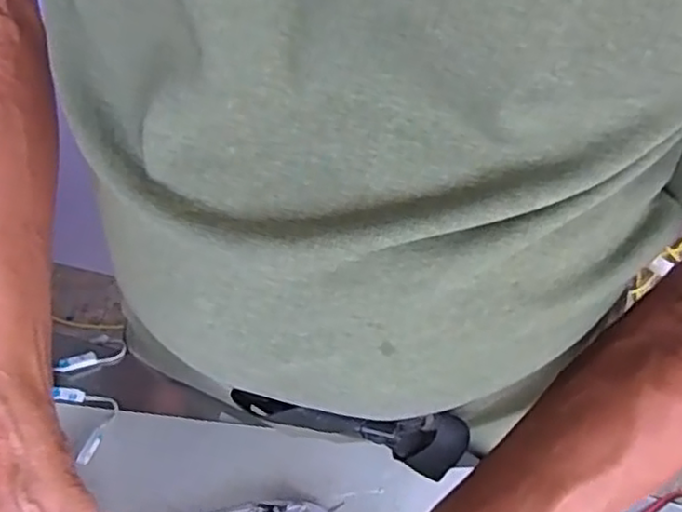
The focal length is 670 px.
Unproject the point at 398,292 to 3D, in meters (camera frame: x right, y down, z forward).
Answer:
(0.023, 0.016, 0.268)

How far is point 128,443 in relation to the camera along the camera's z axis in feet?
1.483

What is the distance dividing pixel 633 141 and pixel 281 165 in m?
0.130

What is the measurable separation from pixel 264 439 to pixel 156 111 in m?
0.283

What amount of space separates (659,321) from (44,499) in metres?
0.322

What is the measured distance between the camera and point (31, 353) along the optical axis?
357 mm

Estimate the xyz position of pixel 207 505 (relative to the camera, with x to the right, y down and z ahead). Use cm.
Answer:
(-9.2, 17.3, 44.2)

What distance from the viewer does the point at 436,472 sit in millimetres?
380

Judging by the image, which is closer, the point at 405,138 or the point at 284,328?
the point at 405,138

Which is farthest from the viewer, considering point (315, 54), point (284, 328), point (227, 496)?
point (227, 496)

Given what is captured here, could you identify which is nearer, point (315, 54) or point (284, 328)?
point (315, 54)

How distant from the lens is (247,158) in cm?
26.7

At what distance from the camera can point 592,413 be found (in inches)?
12.29

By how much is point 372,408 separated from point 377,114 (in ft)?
0.420

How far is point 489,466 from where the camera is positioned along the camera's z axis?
0.338 m

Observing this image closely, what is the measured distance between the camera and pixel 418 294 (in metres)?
0.268

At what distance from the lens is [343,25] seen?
8.66 inches

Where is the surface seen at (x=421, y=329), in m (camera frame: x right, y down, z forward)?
(0.033, 0.032, 0.279)

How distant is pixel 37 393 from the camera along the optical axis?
0.351m

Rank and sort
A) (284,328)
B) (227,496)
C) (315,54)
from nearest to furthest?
(315,54), (284,328), (227,496)

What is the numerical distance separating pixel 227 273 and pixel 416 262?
78 mm

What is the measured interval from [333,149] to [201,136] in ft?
0.174
